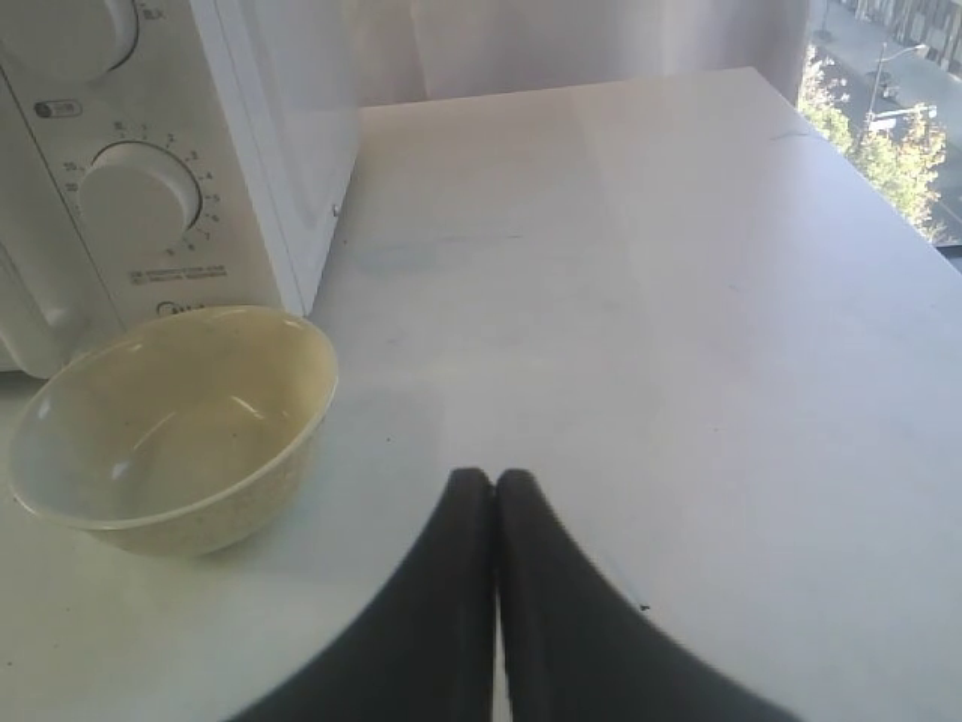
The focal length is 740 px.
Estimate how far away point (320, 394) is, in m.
0.318
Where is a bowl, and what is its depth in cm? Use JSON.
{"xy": [169, 442], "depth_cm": 35.5}
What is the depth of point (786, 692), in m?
0.250
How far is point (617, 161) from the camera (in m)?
0.592
